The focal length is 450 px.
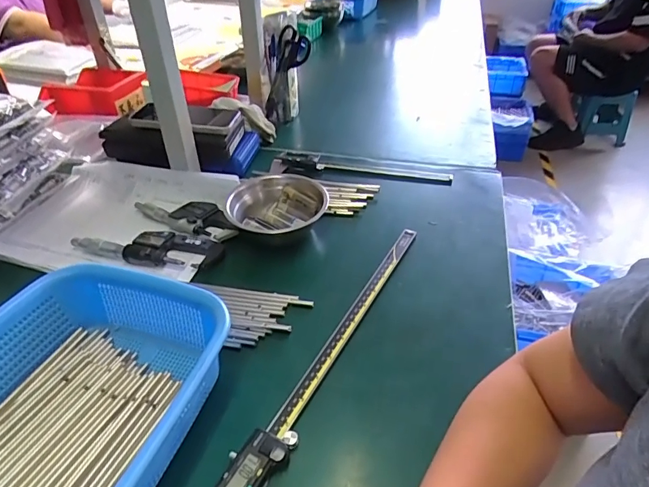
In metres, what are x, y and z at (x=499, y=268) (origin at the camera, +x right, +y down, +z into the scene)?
(0.203, 0.029, 0.524)

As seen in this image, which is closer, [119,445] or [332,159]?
[119,445]

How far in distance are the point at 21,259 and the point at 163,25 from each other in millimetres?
322

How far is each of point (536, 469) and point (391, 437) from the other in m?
0.111

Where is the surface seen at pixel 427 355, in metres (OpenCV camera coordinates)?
(0.099, 0.108, 0.437)

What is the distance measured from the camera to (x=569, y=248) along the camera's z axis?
139.6 centimetres

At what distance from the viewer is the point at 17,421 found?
37.5 cm

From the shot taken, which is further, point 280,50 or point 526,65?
point 526,65

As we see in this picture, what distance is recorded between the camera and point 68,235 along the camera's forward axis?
22.81 inches

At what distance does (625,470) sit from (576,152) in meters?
2.116

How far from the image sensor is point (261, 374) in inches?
17.20

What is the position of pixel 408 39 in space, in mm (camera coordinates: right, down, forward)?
(286, -699, 1549)

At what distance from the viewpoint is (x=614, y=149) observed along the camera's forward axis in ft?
6.697

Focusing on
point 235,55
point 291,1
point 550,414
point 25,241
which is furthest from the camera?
point 291,1

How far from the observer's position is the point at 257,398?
1.382 feet

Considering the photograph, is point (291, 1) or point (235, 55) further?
point (291, 1)

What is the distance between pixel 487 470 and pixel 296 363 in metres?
0.206

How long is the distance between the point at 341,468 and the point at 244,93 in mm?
719

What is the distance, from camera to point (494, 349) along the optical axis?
17.36 inches

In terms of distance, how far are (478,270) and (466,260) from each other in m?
0.022

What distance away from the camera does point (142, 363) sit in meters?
0.426

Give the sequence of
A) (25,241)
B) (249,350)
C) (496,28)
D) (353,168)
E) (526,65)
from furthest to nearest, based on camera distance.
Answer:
(496,28), (526,65), (353,168), (25,241), (249,350)

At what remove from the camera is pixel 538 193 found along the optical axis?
1624 millimetres
